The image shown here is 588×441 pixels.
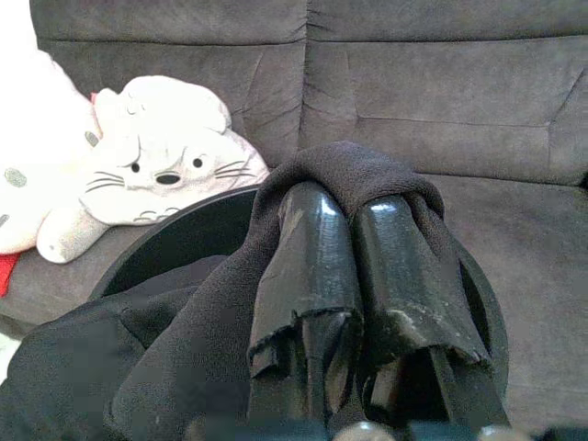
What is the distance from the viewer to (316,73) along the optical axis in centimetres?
94.6

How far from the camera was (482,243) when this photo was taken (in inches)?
26.98

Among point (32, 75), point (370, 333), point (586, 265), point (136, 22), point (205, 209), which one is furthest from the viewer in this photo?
point (136, 22)

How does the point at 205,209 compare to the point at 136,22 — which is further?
the point at 136,22

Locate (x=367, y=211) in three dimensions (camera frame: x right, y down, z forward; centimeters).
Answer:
(1.4, -0.1, 7.1)

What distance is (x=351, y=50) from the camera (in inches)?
35.75

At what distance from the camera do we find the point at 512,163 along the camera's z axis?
2.789ft

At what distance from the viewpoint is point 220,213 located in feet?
1.302

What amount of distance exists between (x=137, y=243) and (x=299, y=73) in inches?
29.71

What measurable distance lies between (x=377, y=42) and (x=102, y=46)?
772mm

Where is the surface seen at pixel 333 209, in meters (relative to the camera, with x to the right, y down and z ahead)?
(0.008, -0.001, 0.073)

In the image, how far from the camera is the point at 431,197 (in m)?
0.091

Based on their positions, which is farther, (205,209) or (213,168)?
(213,168)

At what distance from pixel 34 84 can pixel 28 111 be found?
91 mm

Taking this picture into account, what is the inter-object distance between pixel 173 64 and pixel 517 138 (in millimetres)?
879

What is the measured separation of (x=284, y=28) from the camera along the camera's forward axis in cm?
93.5

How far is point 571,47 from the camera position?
0.779 meters
